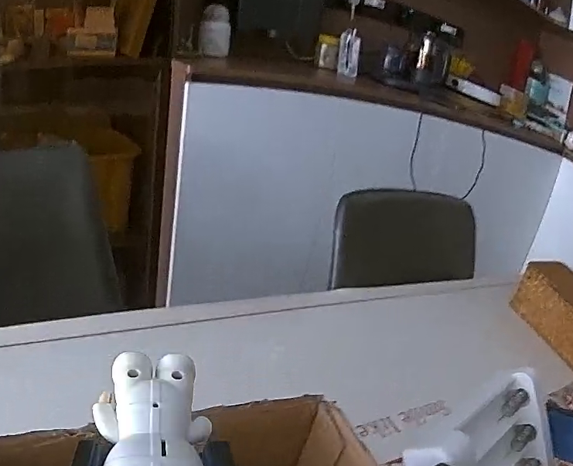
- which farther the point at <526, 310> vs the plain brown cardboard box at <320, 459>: point at <526, 310>
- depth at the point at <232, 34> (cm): 126.8
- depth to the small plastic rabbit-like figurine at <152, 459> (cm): 9.0
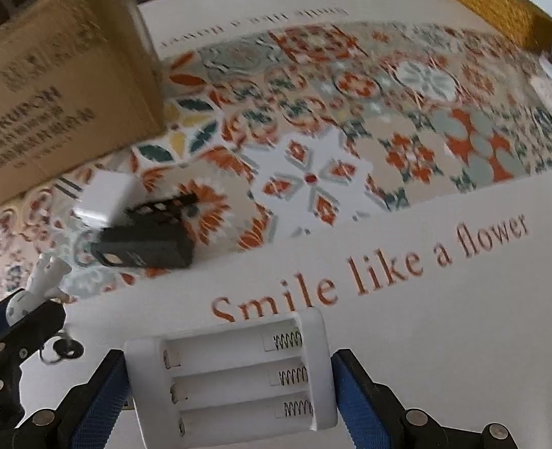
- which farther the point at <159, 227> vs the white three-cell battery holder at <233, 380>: point at <159, 227>
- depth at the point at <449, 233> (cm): 20.9
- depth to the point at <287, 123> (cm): 26.4
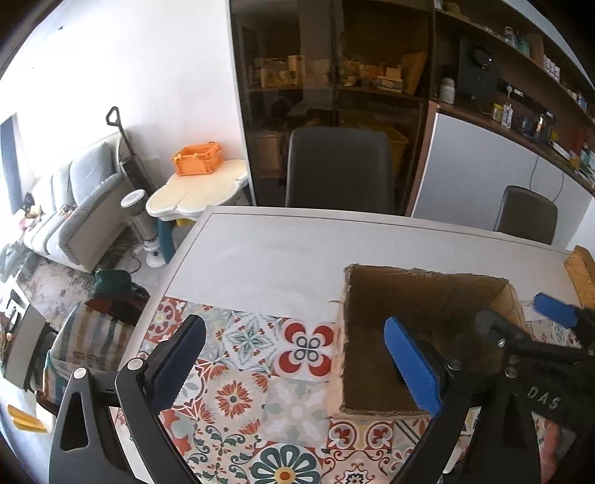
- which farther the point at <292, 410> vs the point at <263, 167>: point at <263, 167>
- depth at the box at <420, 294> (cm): 24.6
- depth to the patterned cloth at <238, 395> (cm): 27.4
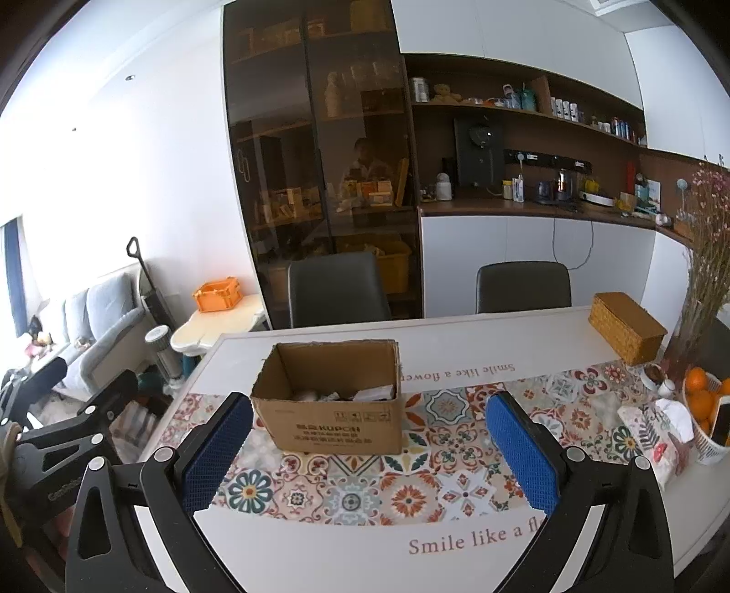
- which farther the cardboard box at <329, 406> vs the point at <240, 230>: point at <240, 230>
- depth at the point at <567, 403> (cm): 46.7
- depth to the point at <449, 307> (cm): 129.4
